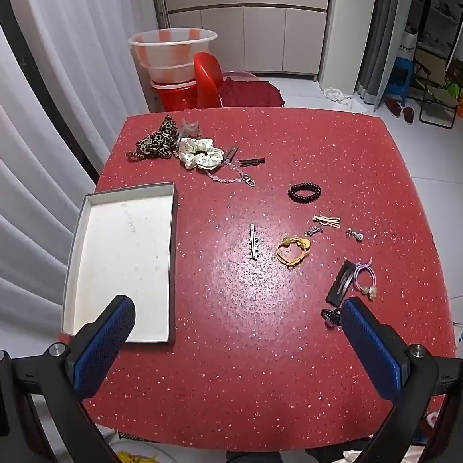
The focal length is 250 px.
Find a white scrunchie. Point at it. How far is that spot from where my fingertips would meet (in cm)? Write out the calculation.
Where the fingertips would meet: at (235, 290), depth ≈ 13.1 cm
White scrunchie: at (194, 152), depth ≈ 51.1 cm
Forward = object depth - fingertip depth = 51.1 - 13.1 = 38.0 cm
Right of the fingertips ≈ -8.8 cm
Down from the fingertips ≈ -19.4 cm
Total distance = sqrt(forward^2 + right^2 + down^2) = sqrt(38.0^2 + (-8.8)^2 + (-19.4)^2) = 43.6 cm
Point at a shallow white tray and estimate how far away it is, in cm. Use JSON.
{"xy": [123, 248], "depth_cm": 42.3}
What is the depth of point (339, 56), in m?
1.320
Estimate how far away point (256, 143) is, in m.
0.540
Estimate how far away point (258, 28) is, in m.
1.286
